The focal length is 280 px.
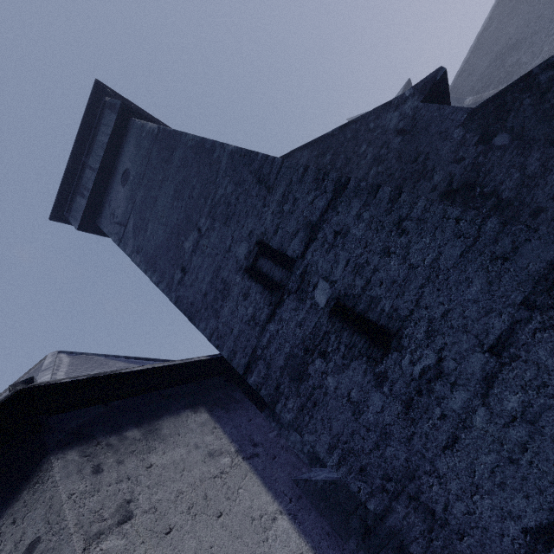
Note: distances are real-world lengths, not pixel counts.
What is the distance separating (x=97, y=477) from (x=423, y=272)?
13.6 ft

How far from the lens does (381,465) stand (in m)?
3.09

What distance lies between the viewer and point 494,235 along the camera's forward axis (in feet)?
8.96

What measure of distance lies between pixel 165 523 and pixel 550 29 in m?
24.4

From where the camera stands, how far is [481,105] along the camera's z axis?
15.6ft

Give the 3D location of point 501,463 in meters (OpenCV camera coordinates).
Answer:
(2.04, 1.69, 2.51)

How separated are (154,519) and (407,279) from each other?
145 inches

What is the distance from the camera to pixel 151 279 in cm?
627

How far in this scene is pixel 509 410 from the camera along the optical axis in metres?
2.53

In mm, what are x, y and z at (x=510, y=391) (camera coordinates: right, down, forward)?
(2135, 1050, 2535)

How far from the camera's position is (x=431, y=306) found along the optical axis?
9.78 feet

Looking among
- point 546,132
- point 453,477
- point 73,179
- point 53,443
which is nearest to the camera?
point 453,477

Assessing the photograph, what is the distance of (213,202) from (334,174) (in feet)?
8.19

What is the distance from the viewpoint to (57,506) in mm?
2605

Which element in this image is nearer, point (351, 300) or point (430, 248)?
point (430, 248)

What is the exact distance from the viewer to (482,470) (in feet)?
8.48

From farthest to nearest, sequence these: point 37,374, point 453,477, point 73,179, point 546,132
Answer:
1. point 73,179
2. point 37,374
3. point 546,132
4. point 453,477

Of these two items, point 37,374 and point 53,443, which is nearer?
point 53,443

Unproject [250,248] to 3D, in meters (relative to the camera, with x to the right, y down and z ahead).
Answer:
(-0.44, -0.47, 4.61)

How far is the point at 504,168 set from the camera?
4703 millimetres

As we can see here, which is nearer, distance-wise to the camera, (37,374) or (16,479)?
(16,479)

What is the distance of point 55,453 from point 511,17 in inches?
1111

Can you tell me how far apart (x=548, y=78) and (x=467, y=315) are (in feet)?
13.5
